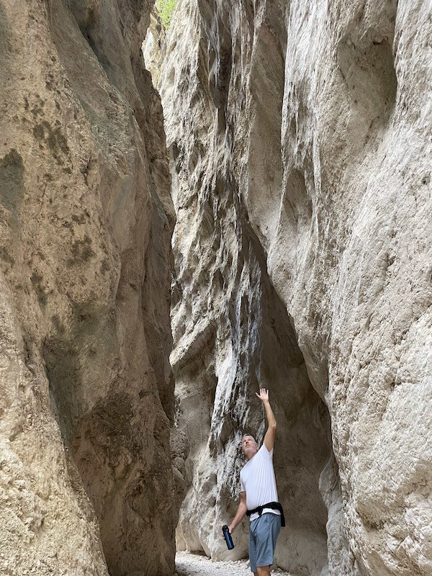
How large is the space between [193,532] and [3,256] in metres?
8.71

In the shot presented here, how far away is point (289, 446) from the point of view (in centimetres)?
804

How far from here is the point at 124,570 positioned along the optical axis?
6.01m

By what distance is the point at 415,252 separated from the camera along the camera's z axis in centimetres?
290

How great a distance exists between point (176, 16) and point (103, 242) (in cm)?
1302

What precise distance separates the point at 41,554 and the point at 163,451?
12.7 feet

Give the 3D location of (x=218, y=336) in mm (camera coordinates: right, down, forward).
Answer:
(51, 987, 11531)

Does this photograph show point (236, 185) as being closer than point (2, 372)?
No

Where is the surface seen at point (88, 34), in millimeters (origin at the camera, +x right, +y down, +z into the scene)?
(-1313, -2623, 5871)

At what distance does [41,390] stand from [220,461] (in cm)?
743

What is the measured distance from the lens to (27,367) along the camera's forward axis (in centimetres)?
327

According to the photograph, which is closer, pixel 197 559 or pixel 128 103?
pixel 128 103

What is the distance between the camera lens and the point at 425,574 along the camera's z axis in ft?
8.79

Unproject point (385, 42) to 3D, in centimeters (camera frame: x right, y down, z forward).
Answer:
(109, -158, 364)

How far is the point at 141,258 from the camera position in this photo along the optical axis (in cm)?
620

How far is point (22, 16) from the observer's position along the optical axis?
160 inches

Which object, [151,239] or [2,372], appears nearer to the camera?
[2,372]

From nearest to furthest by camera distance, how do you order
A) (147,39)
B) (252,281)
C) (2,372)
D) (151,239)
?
(2,372), (151,239), (252,281), (147,39)

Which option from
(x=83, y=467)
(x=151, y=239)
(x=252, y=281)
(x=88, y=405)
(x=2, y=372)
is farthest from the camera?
(x=252, y=281)

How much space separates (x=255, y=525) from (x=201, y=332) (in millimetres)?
7282

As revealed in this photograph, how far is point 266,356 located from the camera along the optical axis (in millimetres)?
8539

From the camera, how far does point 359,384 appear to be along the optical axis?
3.51m

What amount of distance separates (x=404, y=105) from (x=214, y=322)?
8.75 metres
